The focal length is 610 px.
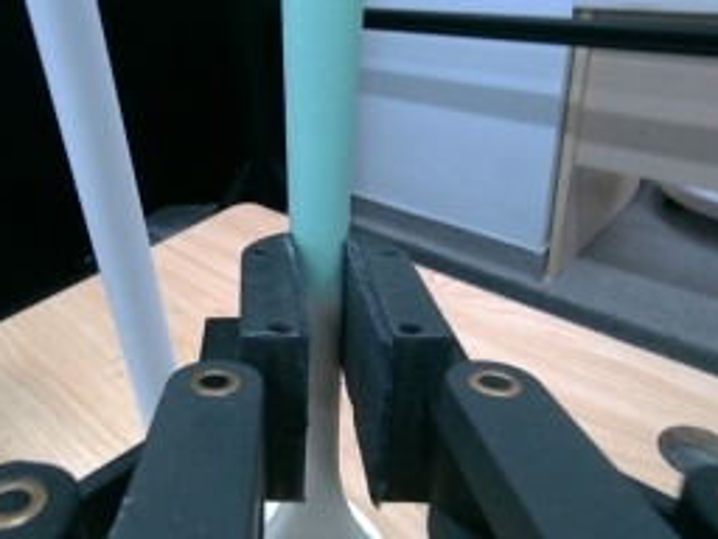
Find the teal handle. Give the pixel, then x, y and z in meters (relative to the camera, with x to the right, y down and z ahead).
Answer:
[321,80], at (-0.005, -0.026, 0.082)

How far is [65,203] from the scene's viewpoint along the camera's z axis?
1.493 meters

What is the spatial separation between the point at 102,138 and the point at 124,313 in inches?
2.49

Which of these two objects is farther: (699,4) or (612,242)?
(612,242)

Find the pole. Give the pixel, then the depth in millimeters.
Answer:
[88,150], 172 millimeters

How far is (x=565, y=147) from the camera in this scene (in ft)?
4.998

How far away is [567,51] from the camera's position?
1.400 meters

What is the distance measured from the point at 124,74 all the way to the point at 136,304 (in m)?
1.486

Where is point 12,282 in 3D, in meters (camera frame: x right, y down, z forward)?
(-0.886, 0.035, 1.454)

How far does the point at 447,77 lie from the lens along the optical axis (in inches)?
62.91

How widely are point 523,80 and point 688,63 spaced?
0.329 metres

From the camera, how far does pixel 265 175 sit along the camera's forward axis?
5.620 feet

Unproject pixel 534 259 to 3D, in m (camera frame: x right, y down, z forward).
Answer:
(0.456, -0.028, 1.704)

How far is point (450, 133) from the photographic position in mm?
1676

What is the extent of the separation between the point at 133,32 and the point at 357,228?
2.986ft

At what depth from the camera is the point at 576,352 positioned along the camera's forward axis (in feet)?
1.744

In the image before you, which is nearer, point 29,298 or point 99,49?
point 99,49

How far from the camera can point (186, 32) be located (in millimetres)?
1577

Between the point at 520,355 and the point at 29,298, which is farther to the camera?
the point at 29,298
